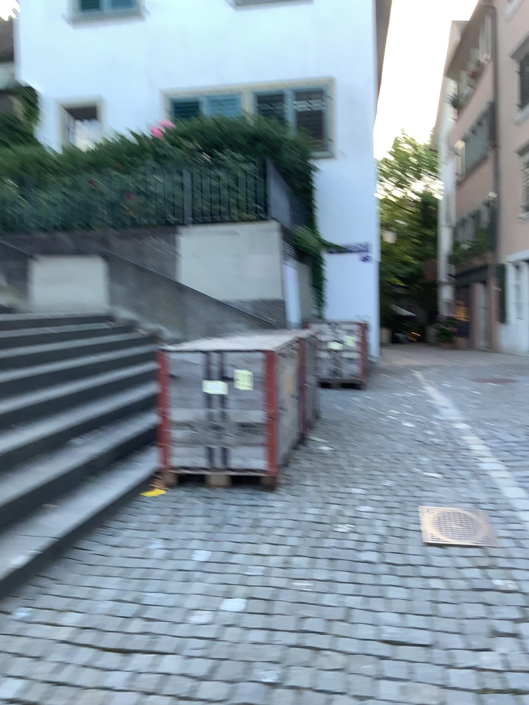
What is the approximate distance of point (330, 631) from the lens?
2230mm

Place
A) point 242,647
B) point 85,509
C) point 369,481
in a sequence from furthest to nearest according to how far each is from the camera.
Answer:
point 369,481 → point 85,509 → point 242,647

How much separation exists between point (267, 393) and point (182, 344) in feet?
2.26

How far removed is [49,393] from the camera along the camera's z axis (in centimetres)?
464

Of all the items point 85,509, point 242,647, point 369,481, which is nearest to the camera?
point 242,647

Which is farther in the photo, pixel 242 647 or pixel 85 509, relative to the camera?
pixel 85 509

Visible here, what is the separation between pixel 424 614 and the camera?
2348 mm

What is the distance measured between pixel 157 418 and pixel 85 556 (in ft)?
4.04

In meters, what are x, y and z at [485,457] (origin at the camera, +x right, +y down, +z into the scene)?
(1.66, 0.84, 4.38)

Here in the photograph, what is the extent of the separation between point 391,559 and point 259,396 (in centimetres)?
137

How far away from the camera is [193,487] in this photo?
12.8 feet

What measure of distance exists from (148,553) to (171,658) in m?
0.86

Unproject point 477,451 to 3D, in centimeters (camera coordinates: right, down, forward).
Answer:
(165, 83, 452)

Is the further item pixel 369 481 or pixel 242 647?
pixel 369 481

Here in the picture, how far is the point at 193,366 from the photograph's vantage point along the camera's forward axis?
152 inches

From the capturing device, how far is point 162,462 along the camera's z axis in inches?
156

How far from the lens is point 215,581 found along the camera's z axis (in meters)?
2.61

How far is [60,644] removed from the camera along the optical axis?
215 centimetres

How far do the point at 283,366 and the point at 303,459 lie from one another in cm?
84

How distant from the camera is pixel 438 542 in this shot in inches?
117

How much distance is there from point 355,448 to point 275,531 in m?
1.70

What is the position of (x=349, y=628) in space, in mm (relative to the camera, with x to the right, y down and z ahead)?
(333, 1090, 2250)
